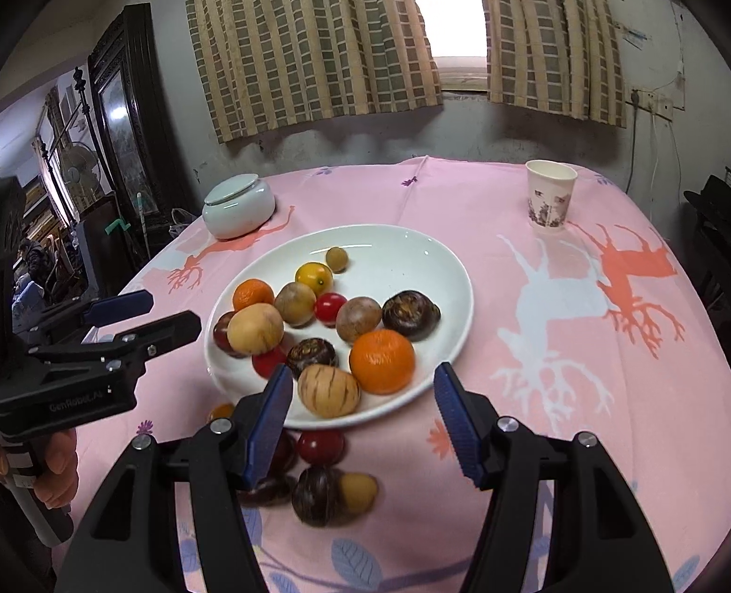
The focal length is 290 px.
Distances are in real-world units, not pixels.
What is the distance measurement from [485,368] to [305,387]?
141mm

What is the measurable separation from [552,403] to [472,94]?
0.941 m

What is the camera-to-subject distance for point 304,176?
1.983 ft

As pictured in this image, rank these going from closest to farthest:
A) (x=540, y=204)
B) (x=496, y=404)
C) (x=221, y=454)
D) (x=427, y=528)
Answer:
(x=221, y=454) → (x=427, y=528) → (x=496, y=404) → (x=540, y=204)

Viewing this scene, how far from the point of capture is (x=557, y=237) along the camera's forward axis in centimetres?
30.3

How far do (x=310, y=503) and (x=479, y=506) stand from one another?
105 millimetres

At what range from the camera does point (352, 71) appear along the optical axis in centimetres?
64.2

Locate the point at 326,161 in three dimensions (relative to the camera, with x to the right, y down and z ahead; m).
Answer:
(-0.155, -0.537, 1.049)

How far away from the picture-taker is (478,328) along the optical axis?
0.242 m

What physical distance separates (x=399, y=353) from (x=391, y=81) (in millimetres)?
859

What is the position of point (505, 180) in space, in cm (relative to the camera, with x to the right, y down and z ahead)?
(24.3, -20.1, 43.1)

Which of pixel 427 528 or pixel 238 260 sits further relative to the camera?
pixel 238 260

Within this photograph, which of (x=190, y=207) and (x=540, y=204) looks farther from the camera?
(x=190, y=207)

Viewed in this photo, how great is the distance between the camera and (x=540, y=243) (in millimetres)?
303

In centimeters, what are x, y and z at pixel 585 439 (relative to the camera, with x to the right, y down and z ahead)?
(6.7, 4.4, 6.1)

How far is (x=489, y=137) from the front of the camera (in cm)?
80.8

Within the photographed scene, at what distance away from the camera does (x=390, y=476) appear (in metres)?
0.166

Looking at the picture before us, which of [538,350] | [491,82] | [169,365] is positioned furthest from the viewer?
[491,82]

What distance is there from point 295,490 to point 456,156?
103.7 centimetres

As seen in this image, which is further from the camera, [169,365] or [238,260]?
[238,260]

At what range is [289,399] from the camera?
4.43 inches

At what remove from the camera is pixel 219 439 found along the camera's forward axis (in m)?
0.067

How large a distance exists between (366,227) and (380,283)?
0.275ft
